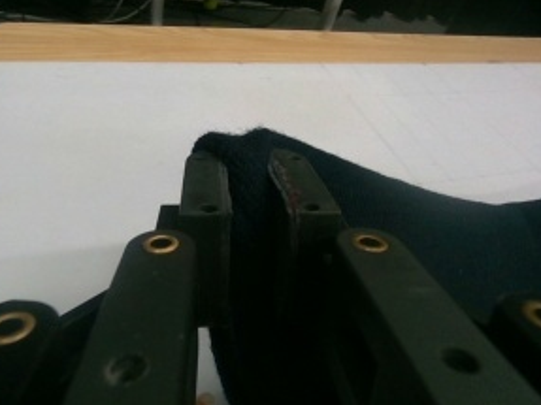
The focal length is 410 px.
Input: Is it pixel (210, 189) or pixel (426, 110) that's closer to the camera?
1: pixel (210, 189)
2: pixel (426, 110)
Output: 1
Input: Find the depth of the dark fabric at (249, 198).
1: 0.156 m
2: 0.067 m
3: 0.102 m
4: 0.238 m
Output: 3
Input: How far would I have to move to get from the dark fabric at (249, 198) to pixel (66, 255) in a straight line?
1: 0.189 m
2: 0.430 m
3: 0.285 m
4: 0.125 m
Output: 4
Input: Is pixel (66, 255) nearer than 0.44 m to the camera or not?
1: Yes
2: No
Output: 1
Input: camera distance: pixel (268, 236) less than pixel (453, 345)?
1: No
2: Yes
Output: 1
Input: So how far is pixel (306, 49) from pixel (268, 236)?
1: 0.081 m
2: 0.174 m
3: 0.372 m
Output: 3
